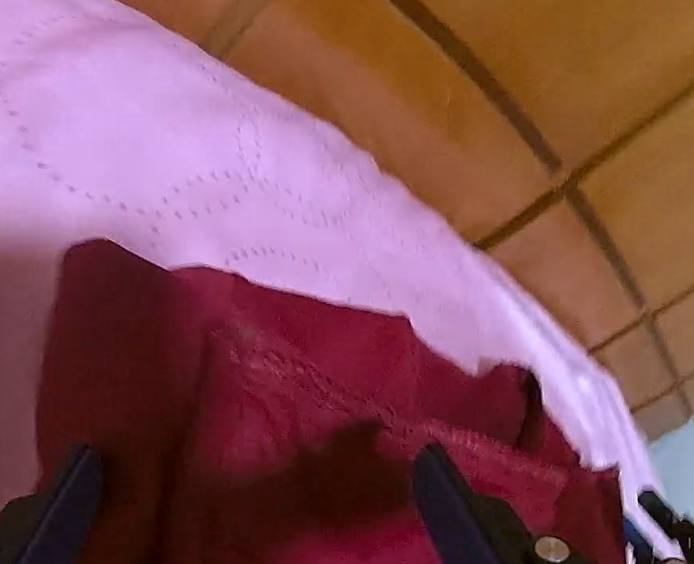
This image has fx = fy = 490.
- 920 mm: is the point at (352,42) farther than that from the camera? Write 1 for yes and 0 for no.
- 0
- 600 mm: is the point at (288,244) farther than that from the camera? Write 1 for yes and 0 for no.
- 0
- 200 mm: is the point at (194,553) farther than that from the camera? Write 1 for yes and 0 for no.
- 0
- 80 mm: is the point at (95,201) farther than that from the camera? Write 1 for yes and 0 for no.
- 1
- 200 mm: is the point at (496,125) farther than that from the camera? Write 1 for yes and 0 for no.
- 1
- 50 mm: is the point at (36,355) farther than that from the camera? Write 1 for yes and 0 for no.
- 1
